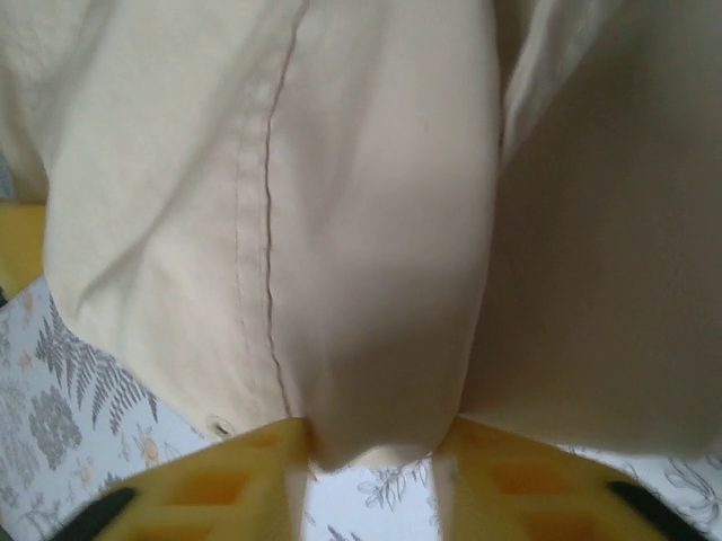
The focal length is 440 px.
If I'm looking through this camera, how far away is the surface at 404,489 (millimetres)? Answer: 140 millimetres
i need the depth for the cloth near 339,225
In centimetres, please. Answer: 9.1 centimetres
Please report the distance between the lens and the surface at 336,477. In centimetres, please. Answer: 15.5 centimetres
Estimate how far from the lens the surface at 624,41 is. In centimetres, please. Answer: 9.4 centimetres
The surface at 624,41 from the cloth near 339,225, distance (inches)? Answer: 2.9 inches
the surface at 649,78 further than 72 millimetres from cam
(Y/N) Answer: Y
